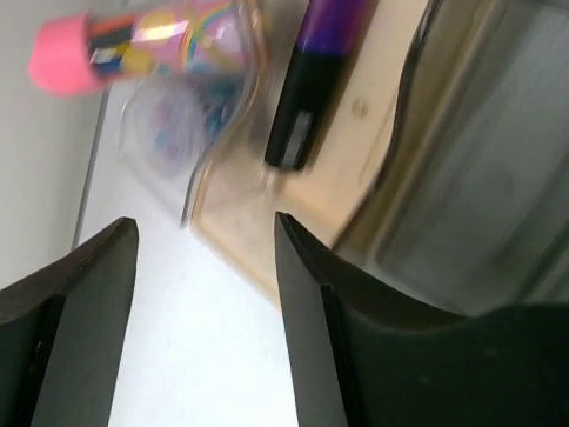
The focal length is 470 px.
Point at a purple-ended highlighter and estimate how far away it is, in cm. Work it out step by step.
Position in the image: (330, 28)
Endpoints: (290, 68), (338, 83)
Span in the image = √((338 - 290)² + (83 - 68)²) = 50 px
Actual span ≈ 2.5 cm
Depth = focal length × actual span / span in the image = 470 × 2.5 / 50 = 23.5 cm
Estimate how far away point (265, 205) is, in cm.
27.9
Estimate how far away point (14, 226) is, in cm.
47.8
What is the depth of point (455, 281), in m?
0.22
